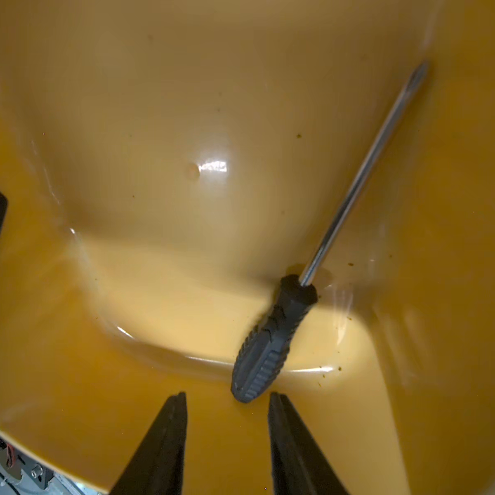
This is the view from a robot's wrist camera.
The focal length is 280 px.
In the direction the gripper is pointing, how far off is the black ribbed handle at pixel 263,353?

0.037m

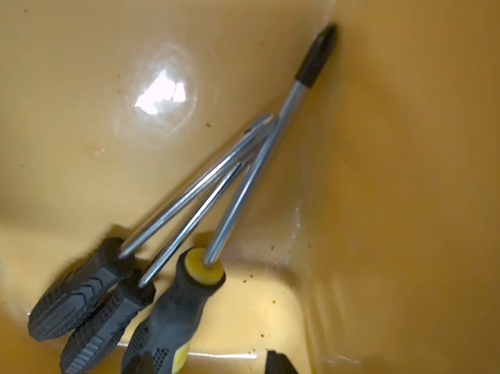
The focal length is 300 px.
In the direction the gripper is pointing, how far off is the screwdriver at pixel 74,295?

0.034m

